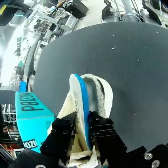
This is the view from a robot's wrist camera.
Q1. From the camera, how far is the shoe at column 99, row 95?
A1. about 11.0 cm

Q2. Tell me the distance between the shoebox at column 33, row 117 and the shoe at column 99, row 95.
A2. about 23.4 cm

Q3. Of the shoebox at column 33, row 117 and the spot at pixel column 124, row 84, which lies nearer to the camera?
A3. the spot at pixel column 124, row 84

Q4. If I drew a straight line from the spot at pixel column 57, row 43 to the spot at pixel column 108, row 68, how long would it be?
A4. about 31.0 cm

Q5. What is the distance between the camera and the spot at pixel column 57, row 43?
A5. about 32.5 cm

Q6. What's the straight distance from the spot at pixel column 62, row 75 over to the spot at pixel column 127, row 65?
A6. about 20.6 cm

